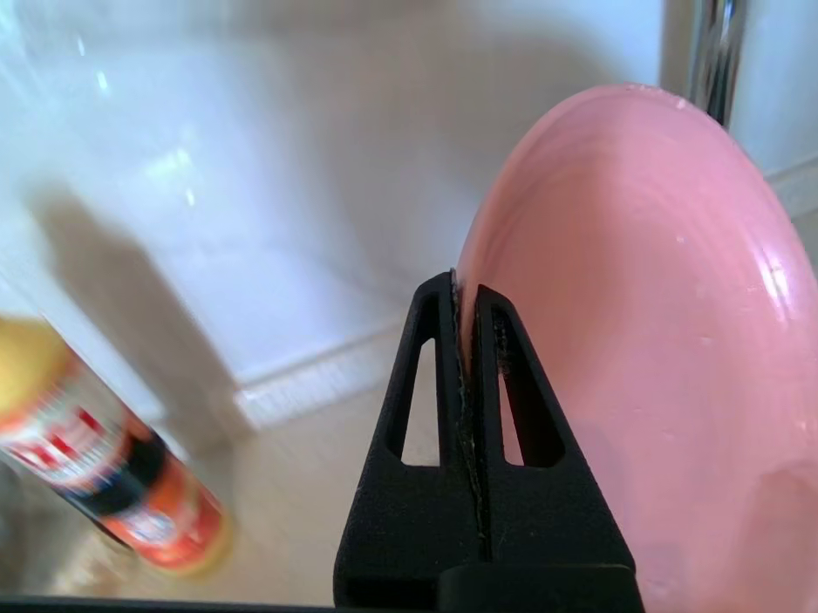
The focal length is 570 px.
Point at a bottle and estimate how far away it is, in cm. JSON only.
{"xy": [18, 386], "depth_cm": 25.8}
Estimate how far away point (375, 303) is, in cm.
44.4
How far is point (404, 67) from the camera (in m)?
0.350
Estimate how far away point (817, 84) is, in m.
0.439
